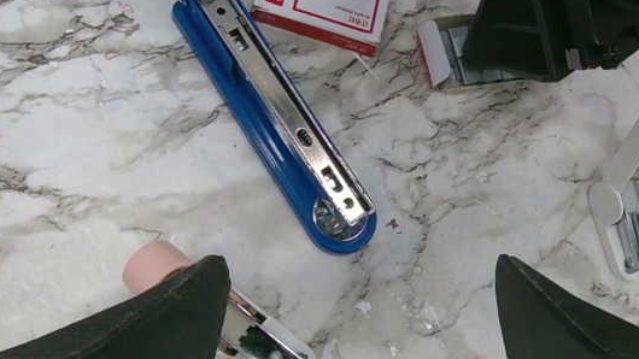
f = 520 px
What's the distance to the blue stapler seen at (269, 99) from the camera position? Tell me briefly.

From the viewpoint of this photo, the blue stapler seen at (269, 99) is 24.5 cm away.

Tell me if the blue stapler seen at (269, 99) is further right than the fingers. Reply YES or NO.

NO

